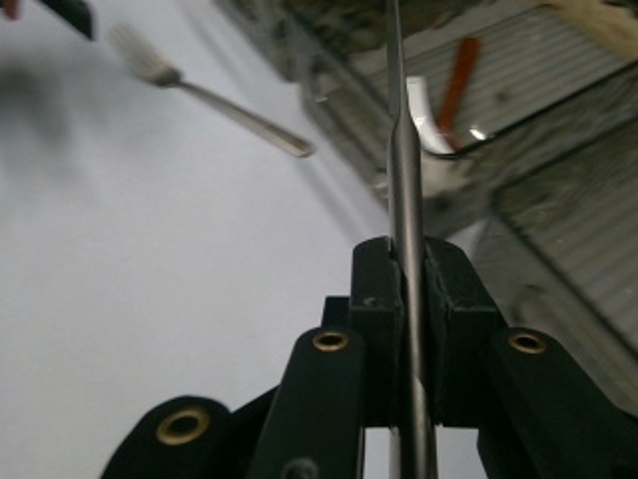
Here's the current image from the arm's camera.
Pixel (319, 334) vs pixel (611, 76): is the first one nearer the camera? Return a boolean.
True
Pixel (202, 88) vs pixel (519, 312): is the first one nearer the camera? Return a boolean.
False
Pixel (282, 336) vs pixel (533, 124): is the first one nearer the camera? Return a boolean.
False
Any idea how far pixel (611, 76) is from pixel (228, 54), in inches? Digits only.
11.0
How far away does pixel (228, 54) sit from the point where this was shot, in inches? Digits only.
14.2
